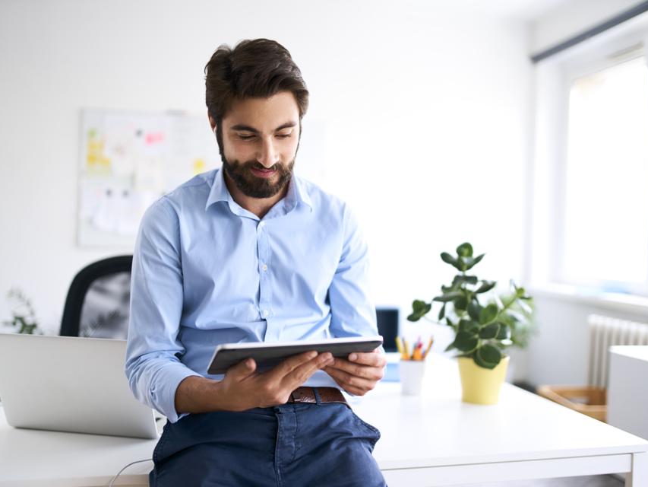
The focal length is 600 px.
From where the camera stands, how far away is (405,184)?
4181 mm

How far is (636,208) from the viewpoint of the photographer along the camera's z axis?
3567 mm

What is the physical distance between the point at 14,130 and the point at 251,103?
9.73ft

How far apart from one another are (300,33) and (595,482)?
3.35 m

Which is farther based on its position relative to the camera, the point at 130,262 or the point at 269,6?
the point at 269,6

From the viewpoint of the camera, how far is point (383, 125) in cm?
414

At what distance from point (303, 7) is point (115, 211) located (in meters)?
1.82

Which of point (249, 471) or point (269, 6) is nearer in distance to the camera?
point (249, 471)

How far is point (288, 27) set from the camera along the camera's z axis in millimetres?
3960

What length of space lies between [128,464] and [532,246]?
372 centimetres

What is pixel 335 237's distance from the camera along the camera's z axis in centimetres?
141

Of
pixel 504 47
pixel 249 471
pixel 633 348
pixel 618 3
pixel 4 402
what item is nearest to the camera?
pixel 249 471

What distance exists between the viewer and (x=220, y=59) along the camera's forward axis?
1339mm

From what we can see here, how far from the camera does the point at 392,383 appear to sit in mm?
1738

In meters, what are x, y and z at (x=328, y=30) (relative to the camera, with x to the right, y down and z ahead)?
(0.03, -1.44, 4.02)

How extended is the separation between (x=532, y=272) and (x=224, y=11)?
2.78m

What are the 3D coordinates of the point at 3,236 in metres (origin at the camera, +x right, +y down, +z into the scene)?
(-1.97, -0.04, 3.67)

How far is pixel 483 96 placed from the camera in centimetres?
429

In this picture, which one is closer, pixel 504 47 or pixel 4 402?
pixel 4 402

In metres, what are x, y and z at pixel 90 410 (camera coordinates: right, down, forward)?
(-0.49, 0.35, 1.25)

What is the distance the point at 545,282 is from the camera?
4.30m

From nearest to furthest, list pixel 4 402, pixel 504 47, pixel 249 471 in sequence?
pixel 249 471, pixel 4 402, pixel 504 47

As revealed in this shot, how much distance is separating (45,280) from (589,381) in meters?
3.35
